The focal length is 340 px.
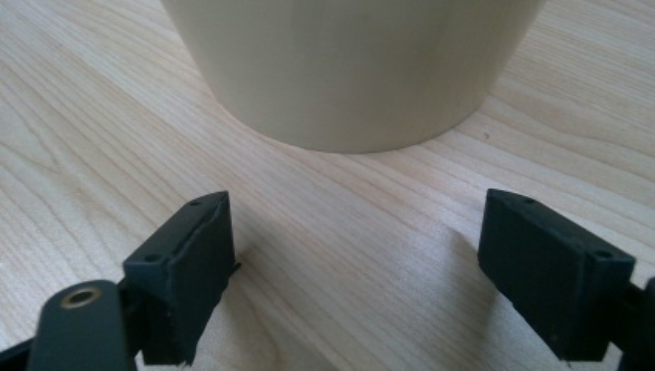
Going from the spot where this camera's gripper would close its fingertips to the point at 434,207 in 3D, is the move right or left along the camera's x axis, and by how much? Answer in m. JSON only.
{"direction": "right", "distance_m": 0.027}

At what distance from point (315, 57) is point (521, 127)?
89 millimetres

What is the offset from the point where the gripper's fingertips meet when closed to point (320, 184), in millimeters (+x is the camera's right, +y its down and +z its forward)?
(-11, -7, 4)

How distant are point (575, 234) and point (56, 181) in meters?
0.152

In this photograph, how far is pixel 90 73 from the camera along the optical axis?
143 millimetres

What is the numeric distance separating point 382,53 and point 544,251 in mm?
56

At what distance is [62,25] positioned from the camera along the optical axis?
15.9cm

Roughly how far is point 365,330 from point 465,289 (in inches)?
1.26

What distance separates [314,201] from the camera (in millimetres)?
113

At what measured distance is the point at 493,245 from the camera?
0.082 metres

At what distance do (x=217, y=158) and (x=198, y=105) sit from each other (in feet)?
0.091

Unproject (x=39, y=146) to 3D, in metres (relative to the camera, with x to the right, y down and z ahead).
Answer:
(-0.108, -0.015, 0.125)

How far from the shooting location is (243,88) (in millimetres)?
108

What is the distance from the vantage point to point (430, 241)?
0.106 meters

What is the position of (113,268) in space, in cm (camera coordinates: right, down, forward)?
(-6.5, 2.5, 10.2)

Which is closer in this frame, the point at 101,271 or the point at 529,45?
the point at 101,271

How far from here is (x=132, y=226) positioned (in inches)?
4.29

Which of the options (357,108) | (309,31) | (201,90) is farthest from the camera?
(201,90)

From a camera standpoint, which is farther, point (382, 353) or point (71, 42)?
point (71, 42)

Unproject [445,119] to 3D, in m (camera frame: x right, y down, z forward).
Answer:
(0.041, -0.023, 0.117)

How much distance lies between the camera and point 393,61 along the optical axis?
0.084 meters

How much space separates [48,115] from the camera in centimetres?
13.2

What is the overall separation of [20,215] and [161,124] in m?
0.054

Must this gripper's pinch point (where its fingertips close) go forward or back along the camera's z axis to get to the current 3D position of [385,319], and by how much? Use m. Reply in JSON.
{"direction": "back", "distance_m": 0.018}

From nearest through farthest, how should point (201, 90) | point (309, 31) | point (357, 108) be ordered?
1. point (309, 31)
2. point (357, 108)
3. point (201, 90)

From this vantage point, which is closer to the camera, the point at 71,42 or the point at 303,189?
the point at 303,189

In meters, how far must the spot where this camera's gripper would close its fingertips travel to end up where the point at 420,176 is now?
0.026
